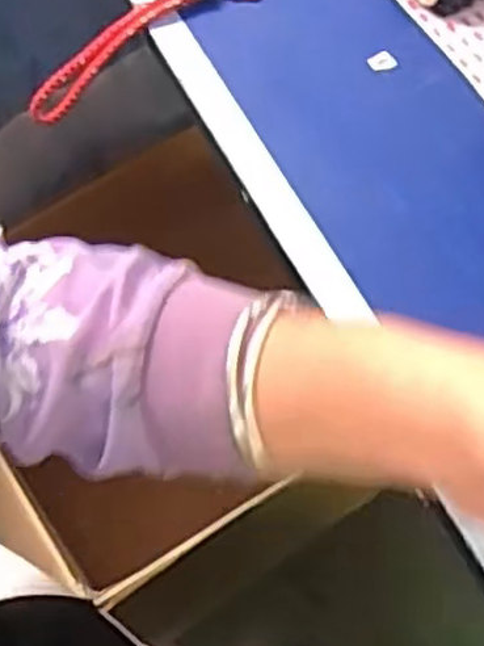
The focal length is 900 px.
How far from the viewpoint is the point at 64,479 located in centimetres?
91.5

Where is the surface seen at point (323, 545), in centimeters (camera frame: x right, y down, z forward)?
(7.5, 20.6, 86.9)

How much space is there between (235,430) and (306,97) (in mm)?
206

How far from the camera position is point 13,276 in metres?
0.371

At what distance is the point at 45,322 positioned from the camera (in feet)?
1.186

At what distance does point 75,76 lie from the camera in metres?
0.490

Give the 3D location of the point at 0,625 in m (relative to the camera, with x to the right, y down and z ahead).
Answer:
(-0.118, 0.147, 0.449)

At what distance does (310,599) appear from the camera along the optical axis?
0.870 metres

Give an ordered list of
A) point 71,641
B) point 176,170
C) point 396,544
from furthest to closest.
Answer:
1. point 396,544
2. point 176,170
3. point 71,641

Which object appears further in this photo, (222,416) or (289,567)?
(289,567)

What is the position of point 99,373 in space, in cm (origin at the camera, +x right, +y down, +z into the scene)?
(-5.6, 2.0, 35.4)

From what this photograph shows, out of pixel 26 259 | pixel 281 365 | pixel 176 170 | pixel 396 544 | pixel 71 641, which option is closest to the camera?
pixel 281 365

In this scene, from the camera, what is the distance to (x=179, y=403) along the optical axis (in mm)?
342

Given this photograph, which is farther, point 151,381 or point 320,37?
point 320,37

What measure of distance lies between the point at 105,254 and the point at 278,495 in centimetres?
29.7

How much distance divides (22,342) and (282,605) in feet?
1.913

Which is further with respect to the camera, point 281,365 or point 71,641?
point 71,641

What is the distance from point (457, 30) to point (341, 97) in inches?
2.94

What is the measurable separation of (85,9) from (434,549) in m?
0.556

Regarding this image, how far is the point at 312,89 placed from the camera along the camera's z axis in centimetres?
47.2

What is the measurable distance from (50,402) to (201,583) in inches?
13.53

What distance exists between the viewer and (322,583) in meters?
0.866

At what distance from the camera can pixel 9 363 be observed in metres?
0.366
